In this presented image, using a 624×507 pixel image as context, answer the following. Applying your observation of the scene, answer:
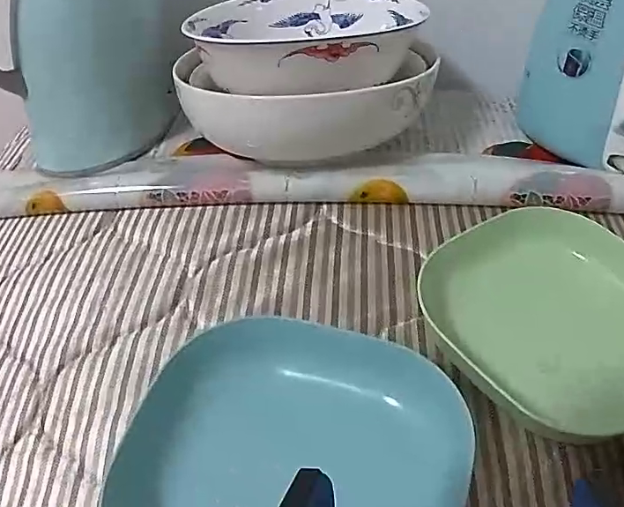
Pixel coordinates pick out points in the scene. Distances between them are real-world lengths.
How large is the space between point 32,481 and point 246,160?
249 millimetres

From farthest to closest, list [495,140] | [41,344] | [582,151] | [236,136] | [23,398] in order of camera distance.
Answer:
[495,140] → [582,151] → [236,136] → [41,344] → [23,398]

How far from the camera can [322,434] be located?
230 mm

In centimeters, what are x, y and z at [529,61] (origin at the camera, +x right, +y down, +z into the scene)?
(16.8, -16.5, 40.3)

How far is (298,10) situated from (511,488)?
0.409 m

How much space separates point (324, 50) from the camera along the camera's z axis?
316 mm

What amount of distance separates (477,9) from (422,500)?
0.431 metres

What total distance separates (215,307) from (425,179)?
0.514ft

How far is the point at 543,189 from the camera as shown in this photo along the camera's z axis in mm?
341

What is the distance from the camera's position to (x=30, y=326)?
1.009 feet

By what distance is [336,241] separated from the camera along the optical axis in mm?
340

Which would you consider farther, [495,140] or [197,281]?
[495,140]

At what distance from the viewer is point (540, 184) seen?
1.120 feet

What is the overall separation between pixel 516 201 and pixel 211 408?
23.7cm

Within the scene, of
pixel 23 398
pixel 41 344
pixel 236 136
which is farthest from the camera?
pixel 236 136

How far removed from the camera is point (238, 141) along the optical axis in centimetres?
35.1

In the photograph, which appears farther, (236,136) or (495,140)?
(495,140)

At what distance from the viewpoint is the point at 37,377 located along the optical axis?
0.921 feet

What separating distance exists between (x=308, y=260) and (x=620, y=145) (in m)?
0.242

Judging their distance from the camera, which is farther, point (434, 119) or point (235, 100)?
point (434, 119)

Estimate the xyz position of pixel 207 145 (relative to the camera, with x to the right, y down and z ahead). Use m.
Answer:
(-0.088, -0.089, 0.435)

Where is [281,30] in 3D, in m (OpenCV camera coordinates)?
(-0.035, -0.194, 0.448)

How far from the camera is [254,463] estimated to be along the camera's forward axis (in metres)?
0.225
